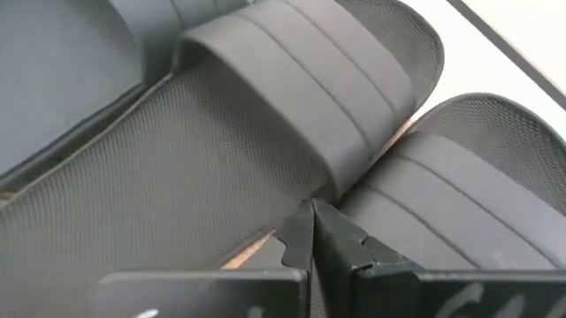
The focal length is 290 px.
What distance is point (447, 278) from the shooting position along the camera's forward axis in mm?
36

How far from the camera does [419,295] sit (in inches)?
1.46

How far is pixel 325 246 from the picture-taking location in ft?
0.260

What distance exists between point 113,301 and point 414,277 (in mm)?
39

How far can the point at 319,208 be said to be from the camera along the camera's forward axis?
0.311 feet

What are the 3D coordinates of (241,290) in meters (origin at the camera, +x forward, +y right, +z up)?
(0.036, -0.005, -0.016)

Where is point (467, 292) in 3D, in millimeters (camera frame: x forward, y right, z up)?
(36, 23, -17)

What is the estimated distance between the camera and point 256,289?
0.117 feet

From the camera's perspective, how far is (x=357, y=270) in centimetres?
5.9

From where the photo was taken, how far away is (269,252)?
0.066 metres

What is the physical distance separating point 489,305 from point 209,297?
0.117 ft

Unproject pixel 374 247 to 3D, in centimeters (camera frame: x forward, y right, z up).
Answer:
(6.9, 2.2, -2.1)

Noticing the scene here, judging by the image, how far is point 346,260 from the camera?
0.212 ft

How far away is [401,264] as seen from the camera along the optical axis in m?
0.061
